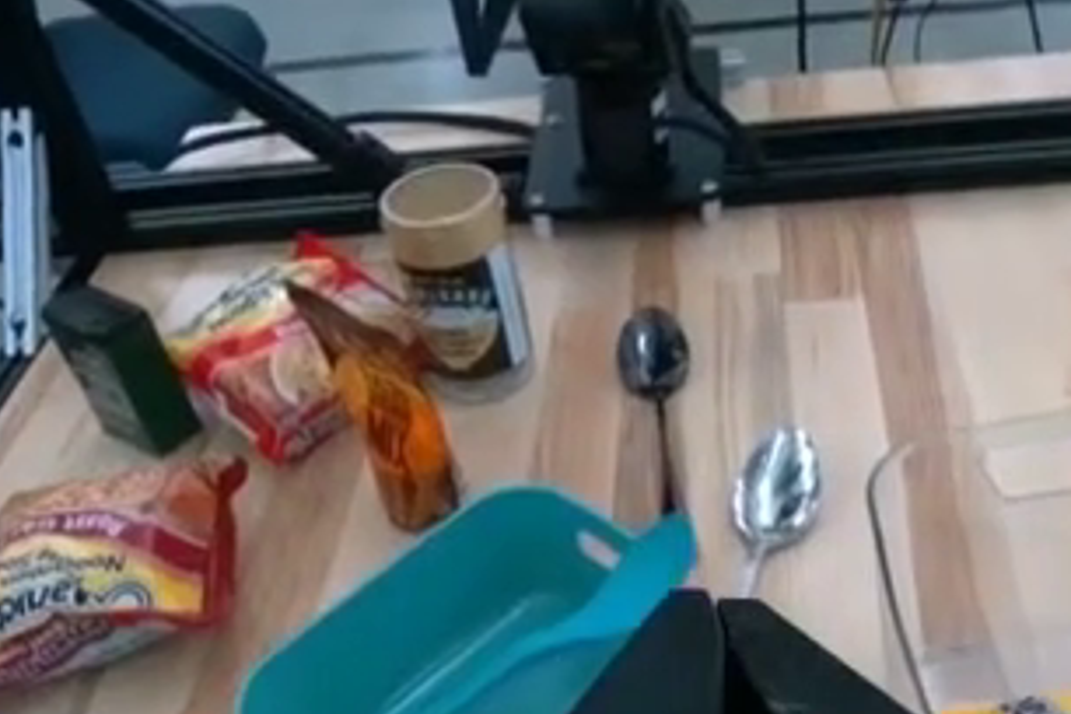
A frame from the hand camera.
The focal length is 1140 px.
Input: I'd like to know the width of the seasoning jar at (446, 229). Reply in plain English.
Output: The real width of the seasoning jar at (446, 229) is roughly 5.6 cm.
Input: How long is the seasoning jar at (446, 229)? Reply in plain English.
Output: Judging from the image, the seasoning jar at (446, 229) is about 12.4 cm long.
